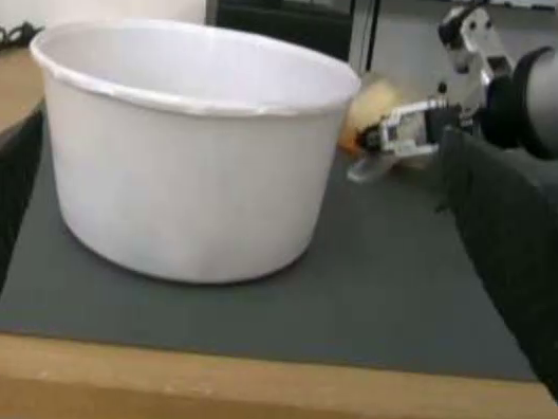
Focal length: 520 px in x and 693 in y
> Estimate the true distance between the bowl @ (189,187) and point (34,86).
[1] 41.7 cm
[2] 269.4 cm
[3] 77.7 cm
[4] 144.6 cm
[1] 41.7 cm
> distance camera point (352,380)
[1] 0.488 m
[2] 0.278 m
[2] 0.278 m
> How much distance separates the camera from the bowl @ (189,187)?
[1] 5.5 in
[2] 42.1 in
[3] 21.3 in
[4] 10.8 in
[4] 10.8 in
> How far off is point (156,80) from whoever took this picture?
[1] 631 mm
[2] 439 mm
[2] 439 mm
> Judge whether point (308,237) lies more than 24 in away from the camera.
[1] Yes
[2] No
[2] No
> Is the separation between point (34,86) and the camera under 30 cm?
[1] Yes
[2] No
[2] No
